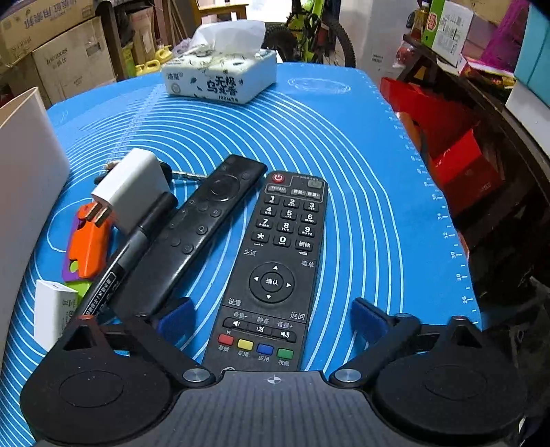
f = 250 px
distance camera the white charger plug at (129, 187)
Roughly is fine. 155 mm, roughly.
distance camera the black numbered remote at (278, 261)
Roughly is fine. 152 mm, roughly.
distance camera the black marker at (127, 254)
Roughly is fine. 154 mm, roughly.
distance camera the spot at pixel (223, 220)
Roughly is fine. 178 mm, roughly.
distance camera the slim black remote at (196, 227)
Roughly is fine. 172 mm, roughly.
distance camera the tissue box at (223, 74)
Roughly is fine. 249 mm, roughly.
